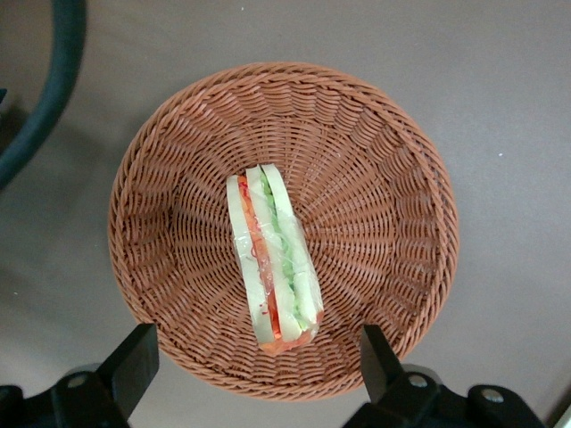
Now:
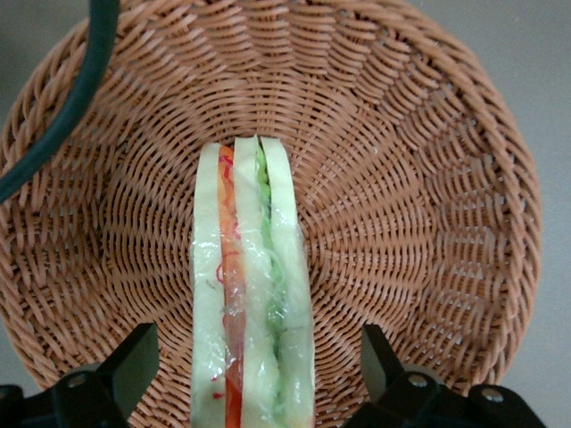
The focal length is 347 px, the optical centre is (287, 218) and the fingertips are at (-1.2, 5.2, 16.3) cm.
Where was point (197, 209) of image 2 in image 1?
[232, 219]
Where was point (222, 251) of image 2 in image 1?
[252, 239]
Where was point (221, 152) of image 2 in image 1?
[239, 180]
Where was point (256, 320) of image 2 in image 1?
[277, 271]
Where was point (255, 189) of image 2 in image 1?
[264, 199]
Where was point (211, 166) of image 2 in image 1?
[234, 190]
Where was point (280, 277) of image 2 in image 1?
[287, 247]
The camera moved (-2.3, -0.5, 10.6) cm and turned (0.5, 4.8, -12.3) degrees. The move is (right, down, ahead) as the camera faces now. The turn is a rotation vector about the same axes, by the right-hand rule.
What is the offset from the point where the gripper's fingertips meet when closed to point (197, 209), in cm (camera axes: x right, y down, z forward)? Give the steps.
In image 1: (232, 219)
Lens distortion: small
Without the rotation = (232, 219) rotated by (-0.5, -4.8, 12.3) degrees = (203, 207)
Parallax in x = 203 − 197 = 6 px, too small to triangulate
Depth ≈ 16.1 cm
Right of the camera = (x − centre x) × depth ÷ focal length = (197 − 287) × 16.1 ÷ 347 = -4.2 cm
Down from the camera = (y − centre y) × depth ÷ focal length = (209 − 218) × 16.1 ÷ 347 = -0.4 cm
From the fingertips = (right, down, depth) − fingertips = (-4.2, -0.4, 16.1) − (-1.2, 5.2, 16.3) = (-3.0, -5.6, -0.2) cm
Would closing now pinch that exact spot? no
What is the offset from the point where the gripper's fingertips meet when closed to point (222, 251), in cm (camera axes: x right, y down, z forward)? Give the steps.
In image 1: (252, 239)
Lens distortion: small
Without the rotation = (252, 239) rotated by (-0.5, -4.8, 12.3) degrees = (218, 231)
Parallax in y = 231 − 251 = -20 px
Pixels from centre = 231 − 218 = 13 px
Depth = (focal length × move down − pixels from centre × move ahead) ÷ parallax = (347 × (-0.5) − 13 × 10.6) ÷ (-20) = (-173.5 − 137.8) ÷ (-20) = -311.3 ÷ (-20) = 15.6 cm
Right of the camera = (x − centre x) × depth ÷ focal length = (222 − 287) × 15.6 ÷ 347 = -2.9 cm
Down from the camera = (y − centre y) × depth ÷ focal length = (251 − 218) × 15.6 ÷ 347 = 1.5 cm
From the fingertips = (right, down, depth) − fingertips = (-2.9, 1.5, 15.6) − (-1.2, 5.2, 16.3) = (-1.7, -3.7, -0.7) cm
Would closing now pinch that exact spot? no
